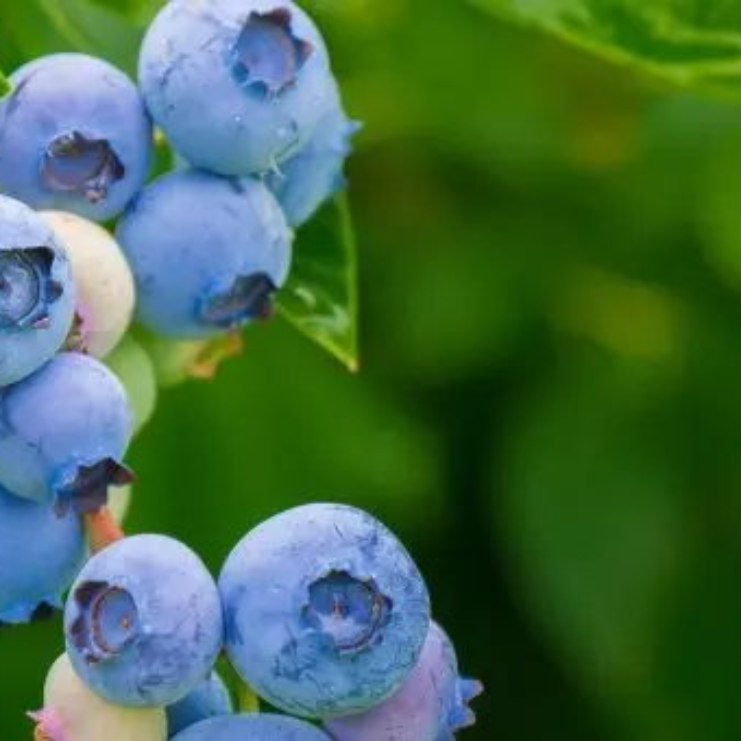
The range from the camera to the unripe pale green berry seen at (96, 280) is 26.7 cm.
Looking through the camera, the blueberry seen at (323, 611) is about 24.5 cm away.
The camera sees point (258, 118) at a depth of 27.0 cm.
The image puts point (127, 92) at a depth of 27.8 cm.
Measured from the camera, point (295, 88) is 27.2 cm away.
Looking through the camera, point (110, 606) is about 24.7 cm away.
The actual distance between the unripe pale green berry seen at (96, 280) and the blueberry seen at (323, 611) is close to 3.8 cm.
